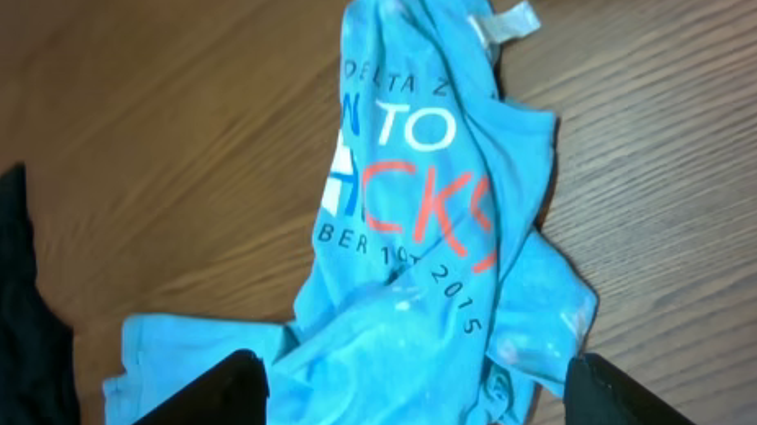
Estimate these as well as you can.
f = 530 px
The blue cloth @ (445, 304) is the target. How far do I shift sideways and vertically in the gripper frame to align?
right by 1 inch, down by 6 inches
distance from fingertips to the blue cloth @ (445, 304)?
approximately 11 inches
